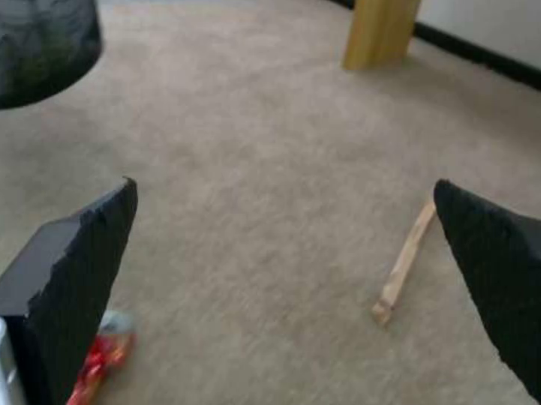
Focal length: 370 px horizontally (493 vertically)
Which one is deeper in the image, the spot at <192, 172> or the spot at <220, 41>? The spot at <220, 41>.
Which one is more in the foreground, the spot at <94, 97> or the spot at <301, 352>? The spot at <301, 352>.
How far from the camera would you say the spot at <335, 23> is? Roughly is fine. 1352mm.
Let me know the depth of the spot at <361, 223>. Roughly is fine. 516mm.
How far does the camera sit from the spot at <398, 350>? Roughly is fine. 379mm.
